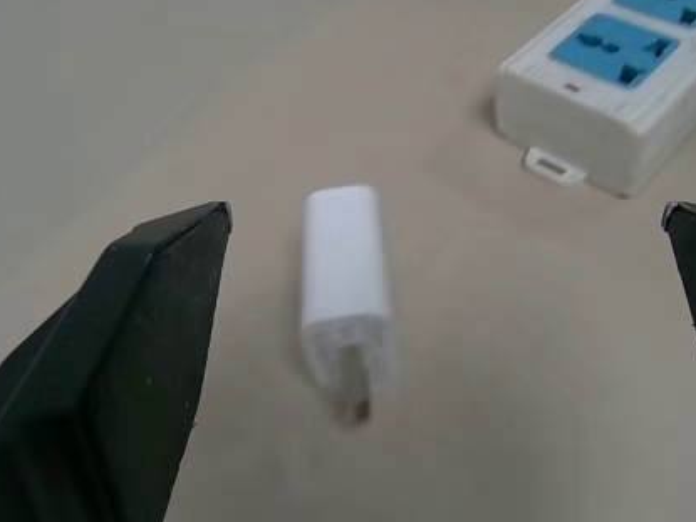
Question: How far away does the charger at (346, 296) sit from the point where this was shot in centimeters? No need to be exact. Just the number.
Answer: 18

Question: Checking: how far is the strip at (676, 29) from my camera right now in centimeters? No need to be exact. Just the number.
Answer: 24

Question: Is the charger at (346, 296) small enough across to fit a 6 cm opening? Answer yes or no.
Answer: Yes.

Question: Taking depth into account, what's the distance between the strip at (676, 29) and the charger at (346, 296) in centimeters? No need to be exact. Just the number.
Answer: 16

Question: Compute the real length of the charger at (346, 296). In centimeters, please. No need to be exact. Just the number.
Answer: 7

